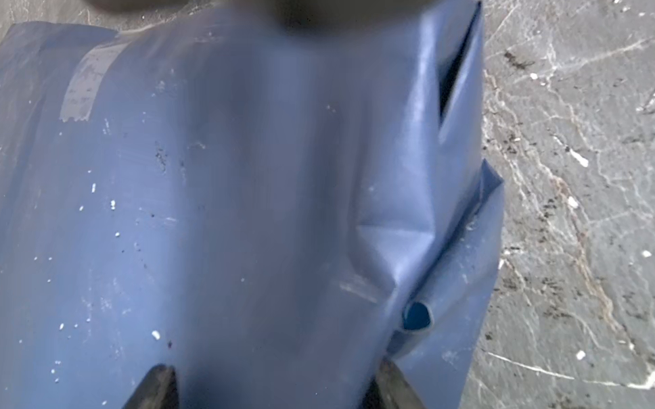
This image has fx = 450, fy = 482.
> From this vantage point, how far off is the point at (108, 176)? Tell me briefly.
About 12.0 cm.
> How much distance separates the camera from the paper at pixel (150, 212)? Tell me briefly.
Maybe 10.6 cm.
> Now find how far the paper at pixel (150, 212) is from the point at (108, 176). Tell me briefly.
2.4 cm or so.
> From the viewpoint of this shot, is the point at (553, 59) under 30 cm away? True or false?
True.
